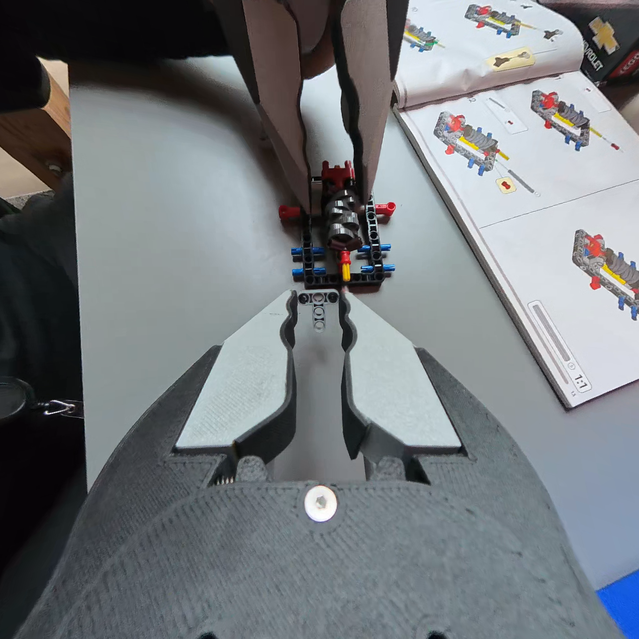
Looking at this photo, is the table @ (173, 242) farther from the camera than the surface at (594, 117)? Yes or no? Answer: No.
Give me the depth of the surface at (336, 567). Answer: Roughly 1.7 inches.
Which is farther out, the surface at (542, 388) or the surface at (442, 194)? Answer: The surface at (442, 194).
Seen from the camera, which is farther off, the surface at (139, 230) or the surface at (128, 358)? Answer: The surface at (139, 230).
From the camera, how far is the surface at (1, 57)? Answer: Roughly 9.5 inches.
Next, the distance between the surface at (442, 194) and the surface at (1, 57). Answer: Roughly 16.1 inches.
